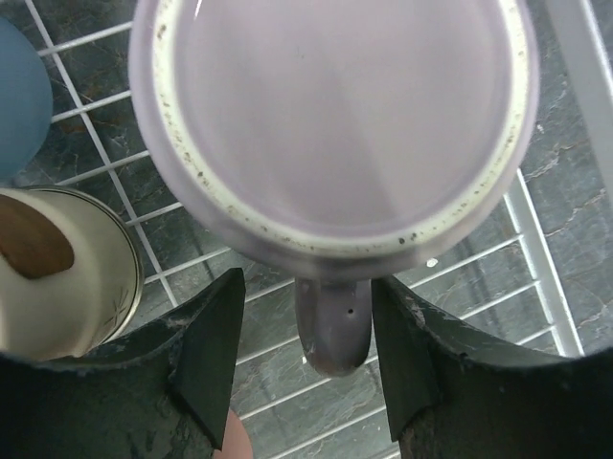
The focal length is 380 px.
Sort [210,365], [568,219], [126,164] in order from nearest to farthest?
1. [210,365]
2. [126,164]
3. [568,219]

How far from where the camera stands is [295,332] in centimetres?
22.2

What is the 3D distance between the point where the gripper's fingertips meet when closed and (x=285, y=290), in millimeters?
74

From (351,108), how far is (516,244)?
19.7 cm

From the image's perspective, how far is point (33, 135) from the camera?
0.490 feet

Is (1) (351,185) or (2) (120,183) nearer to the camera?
(1) (351,185)

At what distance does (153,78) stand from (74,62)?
15.9 cm

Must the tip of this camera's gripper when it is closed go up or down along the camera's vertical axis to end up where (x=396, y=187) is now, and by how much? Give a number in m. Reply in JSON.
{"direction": "up", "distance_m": 0.029}

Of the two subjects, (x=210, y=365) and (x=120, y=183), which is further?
(x=120, y=183)

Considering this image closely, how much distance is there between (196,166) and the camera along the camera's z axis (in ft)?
0.27

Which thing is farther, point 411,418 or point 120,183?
point 120,183

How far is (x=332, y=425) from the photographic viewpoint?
0.751ft

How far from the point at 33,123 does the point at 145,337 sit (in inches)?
4.62

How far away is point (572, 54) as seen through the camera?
127mm

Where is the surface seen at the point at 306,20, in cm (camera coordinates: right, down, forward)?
(-0.2, -4.9, 8.7)

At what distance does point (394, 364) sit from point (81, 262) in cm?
10.3

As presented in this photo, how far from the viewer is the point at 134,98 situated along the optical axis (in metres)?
0.09

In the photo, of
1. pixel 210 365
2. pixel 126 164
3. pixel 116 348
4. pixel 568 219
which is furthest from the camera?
pixel 568 219

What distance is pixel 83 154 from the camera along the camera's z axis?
20.2cm

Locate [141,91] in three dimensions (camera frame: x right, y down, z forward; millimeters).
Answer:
(-38, -31, 83)

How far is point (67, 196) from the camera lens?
0.15 metres

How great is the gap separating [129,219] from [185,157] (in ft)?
0.47

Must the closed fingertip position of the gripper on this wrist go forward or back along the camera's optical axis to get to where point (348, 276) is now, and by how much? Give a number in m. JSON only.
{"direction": "back", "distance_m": 0.058}

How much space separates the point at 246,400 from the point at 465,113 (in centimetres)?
19.9

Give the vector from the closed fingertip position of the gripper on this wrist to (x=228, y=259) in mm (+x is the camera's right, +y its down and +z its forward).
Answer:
(-46, -1, 66)

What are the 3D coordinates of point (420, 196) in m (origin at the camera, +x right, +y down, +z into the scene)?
(0.026, -0.008, 0.091)

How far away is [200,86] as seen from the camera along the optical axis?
8.4 cm
